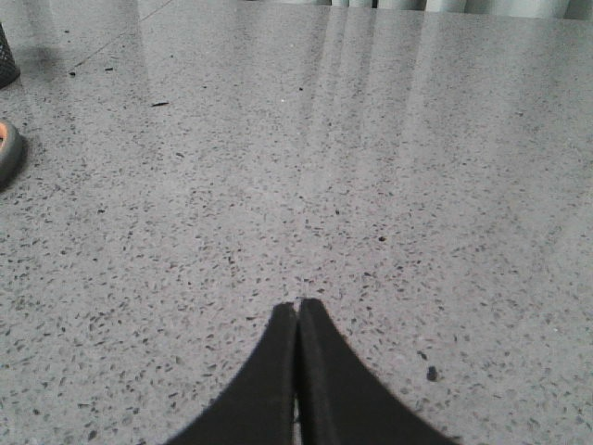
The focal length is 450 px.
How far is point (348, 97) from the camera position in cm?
33.3

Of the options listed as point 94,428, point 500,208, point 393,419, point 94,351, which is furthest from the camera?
point 500,208

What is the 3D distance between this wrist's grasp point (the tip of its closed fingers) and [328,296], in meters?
0.063

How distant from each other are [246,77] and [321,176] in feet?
0.494

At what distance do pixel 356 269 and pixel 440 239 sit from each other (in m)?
0.046

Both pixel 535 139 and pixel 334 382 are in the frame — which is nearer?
pixel 334 382

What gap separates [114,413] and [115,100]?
237 mm

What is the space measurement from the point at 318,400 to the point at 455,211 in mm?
174

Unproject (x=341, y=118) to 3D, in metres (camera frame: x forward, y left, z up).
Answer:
(0.306, -0.028, 0.064)

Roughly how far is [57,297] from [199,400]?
0.244ft

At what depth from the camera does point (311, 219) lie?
0.715ft

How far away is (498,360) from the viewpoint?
0.158 meters

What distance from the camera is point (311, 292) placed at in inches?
7.11

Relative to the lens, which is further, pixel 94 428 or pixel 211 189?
pixel 211 189

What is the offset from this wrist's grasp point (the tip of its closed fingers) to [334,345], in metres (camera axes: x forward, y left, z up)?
(-0.028, -0.006, 0.006)

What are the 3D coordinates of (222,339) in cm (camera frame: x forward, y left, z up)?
(16.2, 2.7, -4.5)

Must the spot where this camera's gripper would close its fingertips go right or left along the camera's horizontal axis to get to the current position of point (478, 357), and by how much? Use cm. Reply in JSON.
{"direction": "right", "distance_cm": 6.1}

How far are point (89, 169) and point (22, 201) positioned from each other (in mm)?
37

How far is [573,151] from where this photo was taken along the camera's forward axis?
0.278 meters

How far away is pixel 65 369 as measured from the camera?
15.1 centimetres

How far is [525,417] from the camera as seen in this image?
142 millimetres

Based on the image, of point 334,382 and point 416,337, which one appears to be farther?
point 416,337

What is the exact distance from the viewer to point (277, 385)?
3.01 inches

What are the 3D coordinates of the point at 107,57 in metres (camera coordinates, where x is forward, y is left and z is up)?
(0.385, 0.162, 0.131)

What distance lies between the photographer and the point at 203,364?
0.154 m

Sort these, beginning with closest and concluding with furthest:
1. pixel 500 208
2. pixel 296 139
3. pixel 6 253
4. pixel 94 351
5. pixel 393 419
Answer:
pixel 393 419, pixel 94 351, pixel 6 253, pixel 500 208, pixel 296 139

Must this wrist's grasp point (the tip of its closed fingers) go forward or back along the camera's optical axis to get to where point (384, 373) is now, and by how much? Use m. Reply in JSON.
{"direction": "forward", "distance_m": 0.036}
